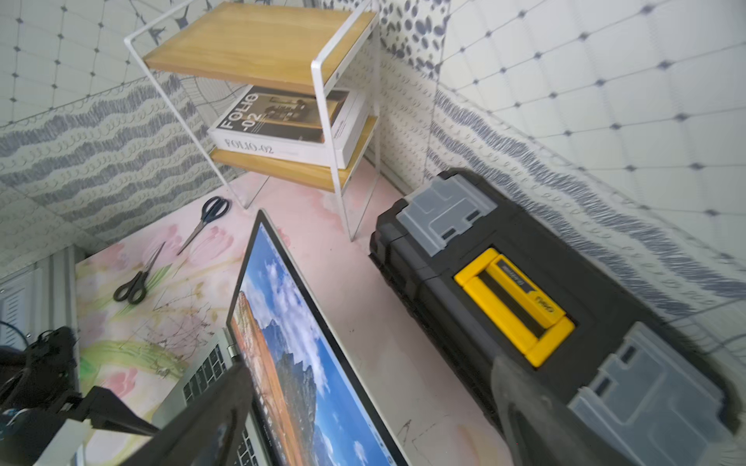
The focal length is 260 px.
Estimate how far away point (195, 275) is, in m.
0.561
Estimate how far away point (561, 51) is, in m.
0.271
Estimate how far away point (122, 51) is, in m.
0.475
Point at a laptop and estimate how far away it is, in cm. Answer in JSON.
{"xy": [314, 423], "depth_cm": 23.0}
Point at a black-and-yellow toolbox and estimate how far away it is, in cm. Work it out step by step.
Pixel: (498, 290)
Edges: (467, 387), (589, 261)
Size in pixels = √((589 − 467)² + (387 − 261)²) = 175 px
Real size ≈ 21.7 cm
Distance = focal length × real size / size in pixels = 260 × 21.7 / 175 = 32.2 cm
